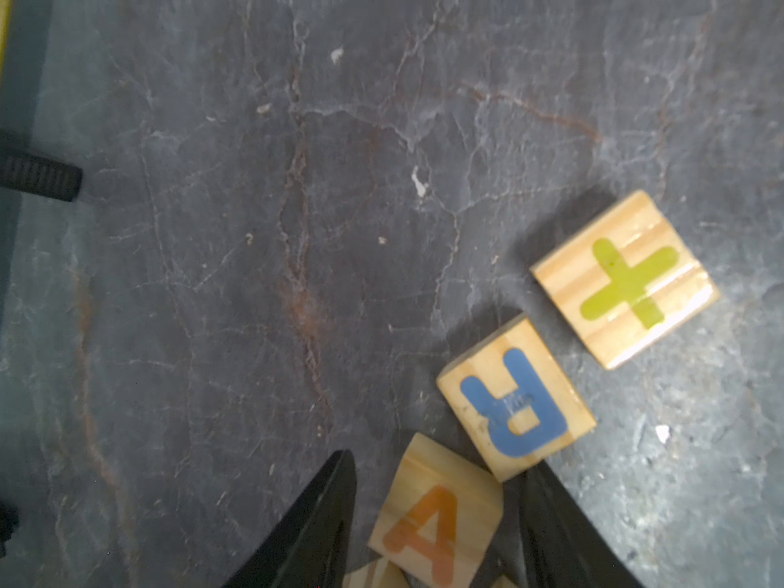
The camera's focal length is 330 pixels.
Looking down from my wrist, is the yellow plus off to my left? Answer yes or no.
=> No
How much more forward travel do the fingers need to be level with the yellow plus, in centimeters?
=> About 0.7 cm.
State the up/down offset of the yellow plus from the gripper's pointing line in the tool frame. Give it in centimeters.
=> Estimate: 5.5 cm up.
